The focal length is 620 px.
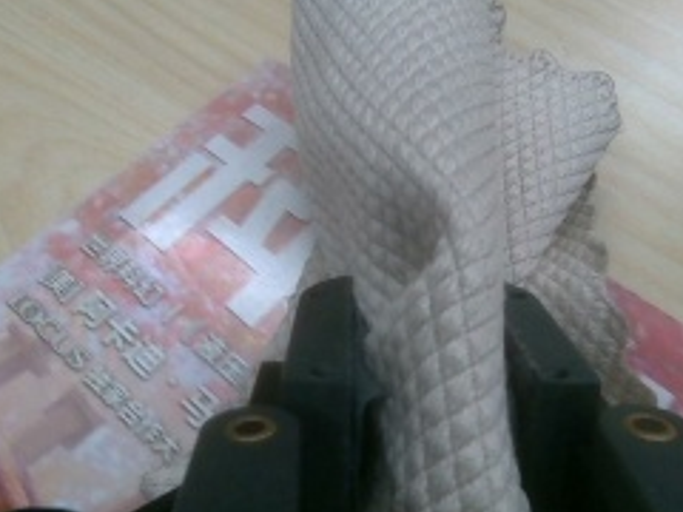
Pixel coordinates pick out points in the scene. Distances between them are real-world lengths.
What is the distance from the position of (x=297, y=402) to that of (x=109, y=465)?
0.055 meters

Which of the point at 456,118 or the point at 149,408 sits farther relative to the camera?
the point at 149,408

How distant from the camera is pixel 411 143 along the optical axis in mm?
86

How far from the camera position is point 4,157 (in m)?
0.148

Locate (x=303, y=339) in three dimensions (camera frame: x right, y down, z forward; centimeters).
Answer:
(-0.5, 1.1, 7.7)

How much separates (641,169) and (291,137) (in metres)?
0.083

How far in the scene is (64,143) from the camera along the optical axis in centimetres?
15.0

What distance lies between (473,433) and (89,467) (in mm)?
71

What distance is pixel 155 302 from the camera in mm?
122

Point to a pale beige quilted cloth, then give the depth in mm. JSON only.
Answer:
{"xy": [422, 214], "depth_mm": 84}

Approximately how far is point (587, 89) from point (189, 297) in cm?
8.6

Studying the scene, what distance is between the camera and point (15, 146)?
0.150 meters

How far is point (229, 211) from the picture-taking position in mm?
133

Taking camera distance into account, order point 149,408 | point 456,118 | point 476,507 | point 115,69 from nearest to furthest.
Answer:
point 476,507 < point 456,118 < point 149,408 < point 115,69

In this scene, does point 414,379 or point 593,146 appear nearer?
point 414,379

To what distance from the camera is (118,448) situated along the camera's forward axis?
0.353 feet

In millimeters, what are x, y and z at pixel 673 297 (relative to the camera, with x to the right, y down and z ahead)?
(71, 9, 130)

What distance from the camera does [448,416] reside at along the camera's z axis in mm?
71
